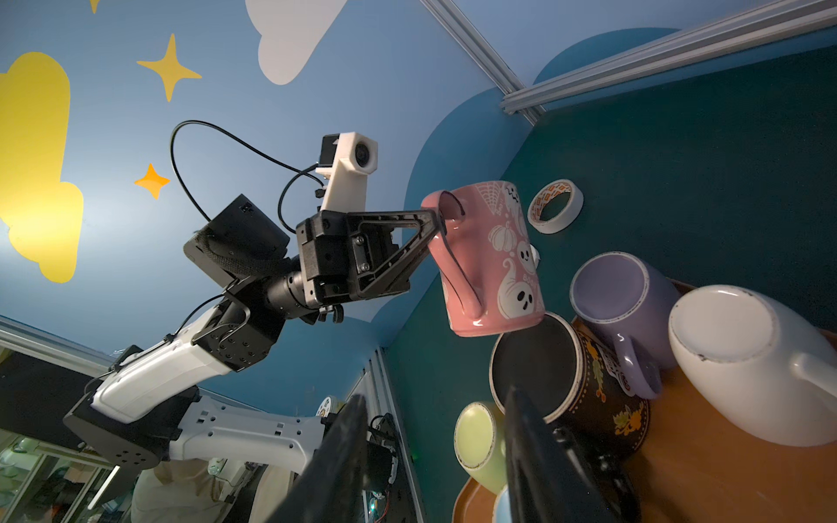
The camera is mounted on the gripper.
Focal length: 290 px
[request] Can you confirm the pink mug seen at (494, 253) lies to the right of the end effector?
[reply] yes
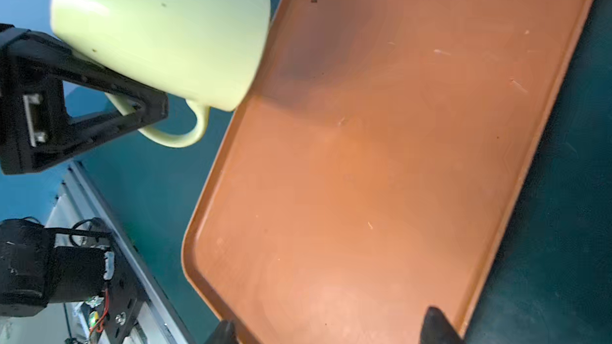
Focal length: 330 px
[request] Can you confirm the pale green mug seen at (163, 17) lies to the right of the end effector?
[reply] no
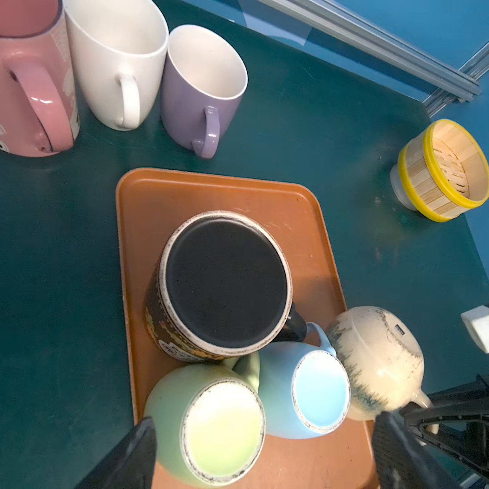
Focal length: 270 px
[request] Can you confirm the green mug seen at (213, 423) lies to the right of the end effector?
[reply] no
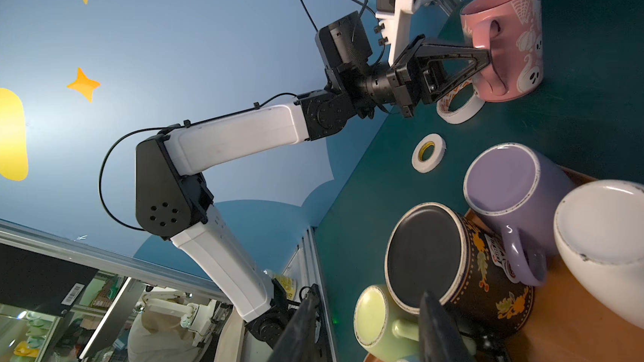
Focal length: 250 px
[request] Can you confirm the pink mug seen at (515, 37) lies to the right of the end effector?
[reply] yes
